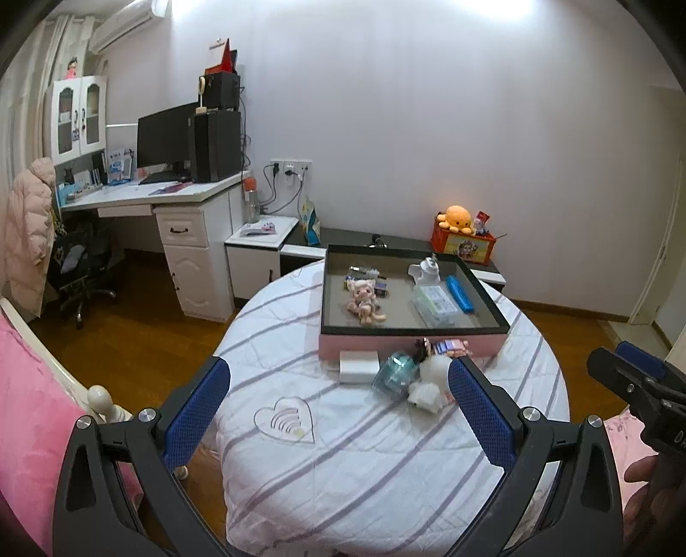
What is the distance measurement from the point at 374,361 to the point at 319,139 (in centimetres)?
130.4

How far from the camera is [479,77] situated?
0.949 meters

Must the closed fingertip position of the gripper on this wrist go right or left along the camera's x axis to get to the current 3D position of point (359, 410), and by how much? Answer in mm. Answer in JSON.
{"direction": "right", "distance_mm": 26}

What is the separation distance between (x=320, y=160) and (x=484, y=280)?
1072 mm

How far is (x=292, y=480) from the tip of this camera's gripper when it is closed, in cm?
17.7

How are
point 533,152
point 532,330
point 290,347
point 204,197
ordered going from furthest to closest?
point 533,152, point 204,197, point 532,330, point 290,347

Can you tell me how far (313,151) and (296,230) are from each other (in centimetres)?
46.0

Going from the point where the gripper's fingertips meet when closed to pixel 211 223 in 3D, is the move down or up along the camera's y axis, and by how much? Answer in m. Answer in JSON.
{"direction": "up", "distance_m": 0.308}

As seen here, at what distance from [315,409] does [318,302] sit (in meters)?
0.202

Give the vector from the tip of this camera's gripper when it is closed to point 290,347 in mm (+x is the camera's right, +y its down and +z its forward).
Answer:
(-63, 54, 221)

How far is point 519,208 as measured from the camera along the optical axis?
1.301 metres

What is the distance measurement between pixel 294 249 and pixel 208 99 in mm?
903

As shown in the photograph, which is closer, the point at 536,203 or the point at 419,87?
the point at 419,87

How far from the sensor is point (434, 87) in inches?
40.88

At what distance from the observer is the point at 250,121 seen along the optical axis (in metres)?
1.245

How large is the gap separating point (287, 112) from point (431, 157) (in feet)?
2.697

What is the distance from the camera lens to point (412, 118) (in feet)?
3.796

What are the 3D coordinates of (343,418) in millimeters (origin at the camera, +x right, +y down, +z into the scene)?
(8, 151, 267)

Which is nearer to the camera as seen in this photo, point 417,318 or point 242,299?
point 417,318

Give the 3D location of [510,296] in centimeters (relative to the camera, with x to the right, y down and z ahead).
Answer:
(126.3, 10.5, 162.0)

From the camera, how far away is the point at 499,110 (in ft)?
3.365

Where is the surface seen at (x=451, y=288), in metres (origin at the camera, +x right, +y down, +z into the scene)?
(0.226, 0.013, 0.487)

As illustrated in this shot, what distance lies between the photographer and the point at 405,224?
4.834 feet

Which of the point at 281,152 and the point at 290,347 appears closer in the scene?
the point at 290,347

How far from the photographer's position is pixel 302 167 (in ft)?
4.497

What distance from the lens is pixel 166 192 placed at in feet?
3.366

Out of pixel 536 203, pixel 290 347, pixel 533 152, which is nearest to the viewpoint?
pixel 290 347
